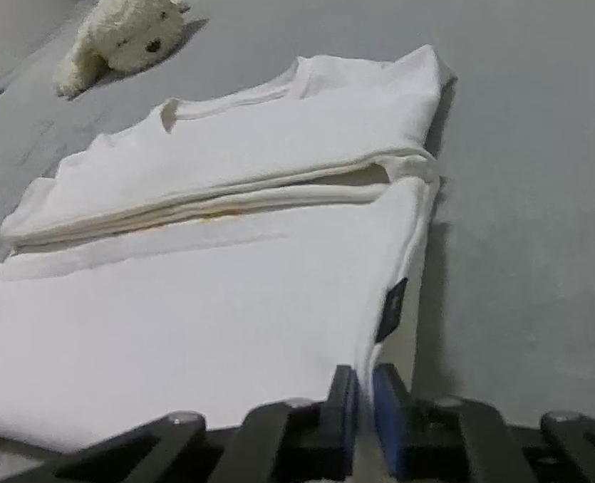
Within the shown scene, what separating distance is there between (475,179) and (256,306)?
0.133m

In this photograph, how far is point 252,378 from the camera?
196mm

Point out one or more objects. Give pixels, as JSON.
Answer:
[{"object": "small black tag", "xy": [395, 310]}]

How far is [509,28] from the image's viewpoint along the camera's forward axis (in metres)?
0.384

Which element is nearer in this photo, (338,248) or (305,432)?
(305,432)

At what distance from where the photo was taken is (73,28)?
4.549 ft

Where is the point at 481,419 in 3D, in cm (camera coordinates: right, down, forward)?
(3.1, 3.1, 8.5)

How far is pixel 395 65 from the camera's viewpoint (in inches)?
13.71

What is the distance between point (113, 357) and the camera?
238mm

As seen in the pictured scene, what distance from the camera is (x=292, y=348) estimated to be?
0.200 meters

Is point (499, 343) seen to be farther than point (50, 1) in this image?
No

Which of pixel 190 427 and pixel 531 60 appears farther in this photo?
pixel 531 60

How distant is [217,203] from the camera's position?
320 mm

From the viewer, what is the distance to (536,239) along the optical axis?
0.222 metres

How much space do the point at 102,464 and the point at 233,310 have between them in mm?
157

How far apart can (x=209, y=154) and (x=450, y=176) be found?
17.4cm

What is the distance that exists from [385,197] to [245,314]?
88 millimetres

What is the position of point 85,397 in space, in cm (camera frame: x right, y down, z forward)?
(-9.9, 7.0, 22.3)
